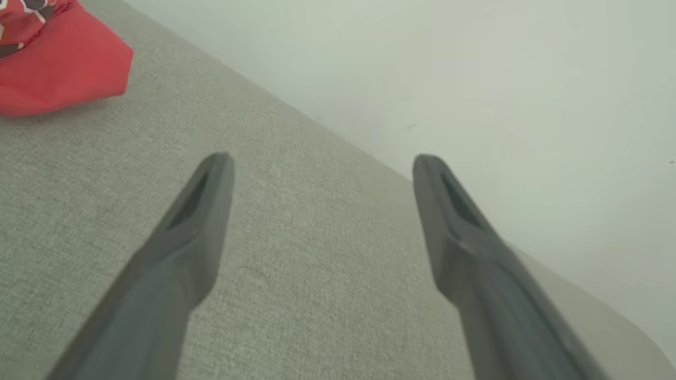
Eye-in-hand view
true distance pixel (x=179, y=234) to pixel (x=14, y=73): 8.1 inches.
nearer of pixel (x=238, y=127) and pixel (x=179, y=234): Pixel (x=179, y=234).
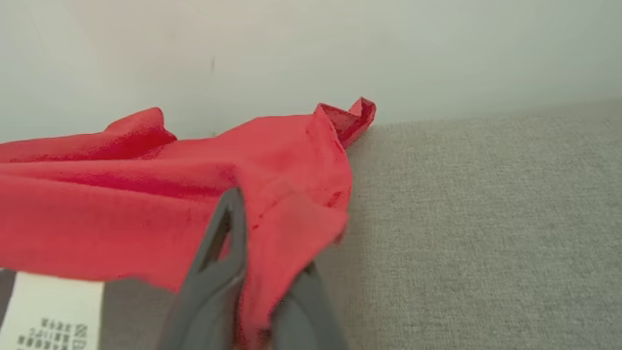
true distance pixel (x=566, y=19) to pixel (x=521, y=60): 2.0 inches.
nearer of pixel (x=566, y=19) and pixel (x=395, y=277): Pixel (x=395, y=277).
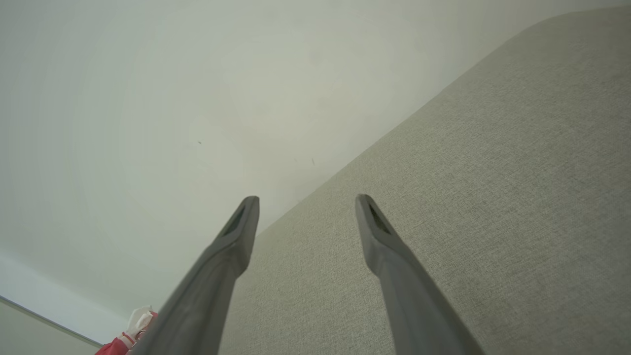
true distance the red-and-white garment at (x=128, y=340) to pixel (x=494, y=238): 24.5 inches.
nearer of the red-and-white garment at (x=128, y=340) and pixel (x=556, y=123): Pixel (x=556, y=123).
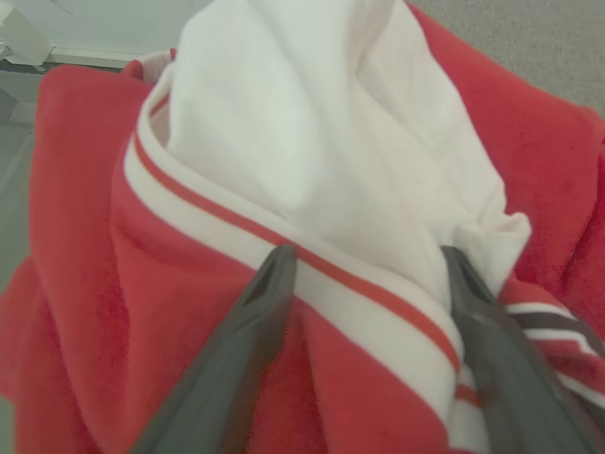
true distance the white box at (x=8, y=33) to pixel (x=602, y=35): 33.0 inches.
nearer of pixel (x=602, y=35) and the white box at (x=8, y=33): Pixel (x=602, y=35).
